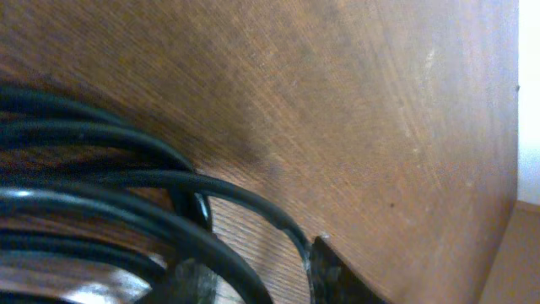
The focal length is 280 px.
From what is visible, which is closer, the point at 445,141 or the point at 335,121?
the point at 335,121

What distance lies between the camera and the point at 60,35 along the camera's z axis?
2.62 inches

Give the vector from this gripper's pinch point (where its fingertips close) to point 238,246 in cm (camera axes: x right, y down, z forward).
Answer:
(-1.3, 0.6, 2.2)

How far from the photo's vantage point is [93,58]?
72 mm

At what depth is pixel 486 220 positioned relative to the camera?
0.476 m

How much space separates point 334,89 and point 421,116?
0.112 meters

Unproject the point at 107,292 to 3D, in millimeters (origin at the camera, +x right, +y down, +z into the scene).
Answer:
(-51, 44, 85)

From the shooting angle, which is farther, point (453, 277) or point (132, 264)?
point (453, 277)

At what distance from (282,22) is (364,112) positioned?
0.077 meters

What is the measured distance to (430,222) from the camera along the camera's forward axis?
276 millimetres

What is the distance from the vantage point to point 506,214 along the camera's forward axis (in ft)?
2.059

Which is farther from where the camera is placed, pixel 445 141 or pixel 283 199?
pixel 445 141

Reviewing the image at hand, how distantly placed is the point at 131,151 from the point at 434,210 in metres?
0.295

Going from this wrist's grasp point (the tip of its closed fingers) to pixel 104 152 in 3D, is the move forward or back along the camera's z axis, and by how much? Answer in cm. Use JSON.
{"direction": "back", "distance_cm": 2.0}

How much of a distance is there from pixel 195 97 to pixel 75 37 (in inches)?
1.38

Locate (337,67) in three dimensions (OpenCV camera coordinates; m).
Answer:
(0.033, -0.042, 0.135)

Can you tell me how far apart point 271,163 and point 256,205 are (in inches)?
0.82

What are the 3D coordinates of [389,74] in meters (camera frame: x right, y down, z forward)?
(0.073, -0.048, 0.168)

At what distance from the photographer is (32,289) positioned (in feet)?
0.237

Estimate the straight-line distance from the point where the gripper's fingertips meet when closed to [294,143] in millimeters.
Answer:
50

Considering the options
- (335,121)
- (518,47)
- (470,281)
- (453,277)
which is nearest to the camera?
(335,121)

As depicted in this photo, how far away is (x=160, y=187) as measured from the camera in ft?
0.272

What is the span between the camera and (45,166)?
6.8 centimetres

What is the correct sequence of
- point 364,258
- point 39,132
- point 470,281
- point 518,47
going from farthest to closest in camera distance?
point 470,281 → point 518,47 → point 364,258 → point 39,132

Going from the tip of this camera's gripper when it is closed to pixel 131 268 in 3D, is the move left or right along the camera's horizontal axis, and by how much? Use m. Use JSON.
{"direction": "left", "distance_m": 0.043}

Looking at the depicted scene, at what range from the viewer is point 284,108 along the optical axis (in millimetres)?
118

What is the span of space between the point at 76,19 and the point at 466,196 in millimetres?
419
